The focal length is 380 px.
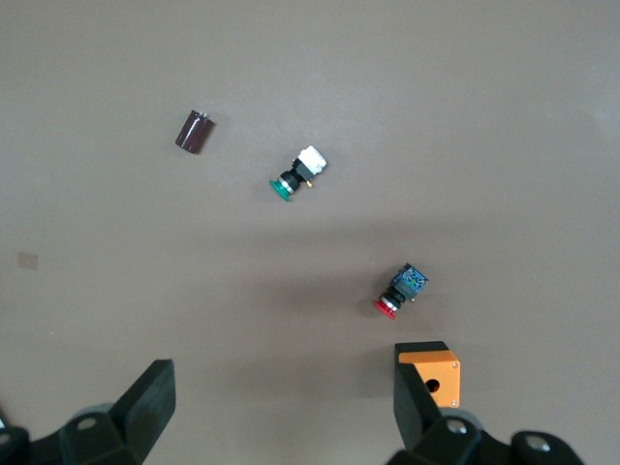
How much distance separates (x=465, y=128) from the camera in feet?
1.694

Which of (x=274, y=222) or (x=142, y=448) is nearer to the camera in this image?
(x=142, y=448)

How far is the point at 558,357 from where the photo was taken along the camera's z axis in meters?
0.575

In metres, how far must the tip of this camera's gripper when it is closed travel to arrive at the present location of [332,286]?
0.395

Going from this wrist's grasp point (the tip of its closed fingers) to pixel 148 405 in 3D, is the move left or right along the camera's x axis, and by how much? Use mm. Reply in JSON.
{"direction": "left", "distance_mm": 45}

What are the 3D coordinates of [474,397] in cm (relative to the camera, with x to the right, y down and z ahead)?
(25.5, 25.8, 58.7)

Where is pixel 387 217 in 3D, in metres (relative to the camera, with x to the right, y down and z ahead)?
(0.108, -0.024, 0.538)

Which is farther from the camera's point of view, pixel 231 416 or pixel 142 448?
pixel 231 416

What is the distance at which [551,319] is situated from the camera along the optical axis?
564 mm

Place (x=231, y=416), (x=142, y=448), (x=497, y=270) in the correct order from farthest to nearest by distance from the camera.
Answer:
(x=231, y=416) → (x=497, y=270) → (x=142, y=448)

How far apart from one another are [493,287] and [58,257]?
648 mm

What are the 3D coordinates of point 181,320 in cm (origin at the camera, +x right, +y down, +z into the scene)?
(-19.8, 13.1, 56.7)

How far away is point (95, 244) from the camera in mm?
548

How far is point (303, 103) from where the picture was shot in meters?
0.511

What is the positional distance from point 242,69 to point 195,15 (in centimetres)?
9.2

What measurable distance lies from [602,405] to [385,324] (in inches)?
14.72

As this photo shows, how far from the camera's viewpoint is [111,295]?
1.842 feet

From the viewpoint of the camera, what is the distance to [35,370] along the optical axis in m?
0.583

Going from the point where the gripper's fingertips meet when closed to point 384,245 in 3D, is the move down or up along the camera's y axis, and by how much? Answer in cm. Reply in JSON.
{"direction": "up", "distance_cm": 4.3}

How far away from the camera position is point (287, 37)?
49.7cm

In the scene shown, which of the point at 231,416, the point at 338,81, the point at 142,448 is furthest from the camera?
the point at 231,416

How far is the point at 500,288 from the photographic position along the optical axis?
556mm

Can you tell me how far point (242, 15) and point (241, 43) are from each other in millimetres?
34

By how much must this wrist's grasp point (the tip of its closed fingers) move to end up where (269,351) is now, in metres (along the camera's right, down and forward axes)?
(-0.055, 0.120, 0.412)

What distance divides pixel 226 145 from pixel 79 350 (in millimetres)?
392

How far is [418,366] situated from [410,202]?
0.228m
